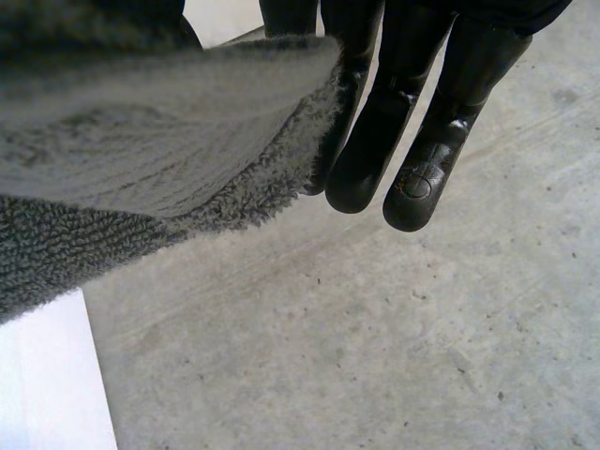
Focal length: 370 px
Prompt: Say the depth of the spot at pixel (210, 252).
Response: about 72 cm

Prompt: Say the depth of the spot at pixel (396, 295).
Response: about 65 cm

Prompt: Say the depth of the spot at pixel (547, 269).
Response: about 63 cm

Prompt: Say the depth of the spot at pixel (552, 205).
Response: about 67 cm

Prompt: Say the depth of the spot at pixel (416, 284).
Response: about 65 cm

